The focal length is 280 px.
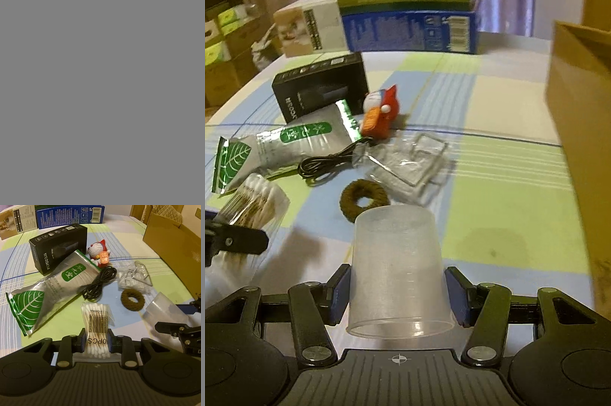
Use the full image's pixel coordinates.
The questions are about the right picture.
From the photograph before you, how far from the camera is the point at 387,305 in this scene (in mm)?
115

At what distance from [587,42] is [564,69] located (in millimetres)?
91

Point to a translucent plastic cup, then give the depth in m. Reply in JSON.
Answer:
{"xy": [397, 272], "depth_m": 0.124}

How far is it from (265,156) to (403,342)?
0.256 metres

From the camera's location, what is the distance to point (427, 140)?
0.929ft

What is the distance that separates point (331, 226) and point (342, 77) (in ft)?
0.665

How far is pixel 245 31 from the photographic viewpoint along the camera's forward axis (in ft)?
3.193

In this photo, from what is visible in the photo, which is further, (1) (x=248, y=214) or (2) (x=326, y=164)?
(2) (x=326, y=164)

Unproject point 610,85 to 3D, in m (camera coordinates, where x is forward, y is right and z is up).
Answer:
(0.159, 0.154, 0.089)

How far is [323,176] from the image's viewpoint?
30.7 centimetres

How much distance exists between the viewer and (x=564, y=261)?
0.689 ft

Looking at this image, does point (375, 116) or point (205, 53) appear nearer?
point (375, 116)

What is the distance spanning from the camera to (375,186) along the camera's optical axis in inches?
10.42

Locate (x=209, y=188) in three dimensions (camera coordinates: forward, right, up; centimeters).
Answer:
(31.5, -26.9, 2.0)

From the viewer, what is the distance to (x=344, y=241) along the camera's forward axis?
245 mm

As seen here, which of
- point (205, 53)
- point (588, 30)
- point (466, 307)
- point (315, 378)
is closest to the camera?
point (315, 378)

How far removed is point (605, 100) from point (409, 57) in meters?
0.425

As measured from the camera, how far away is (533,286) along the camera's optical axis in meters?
0.200
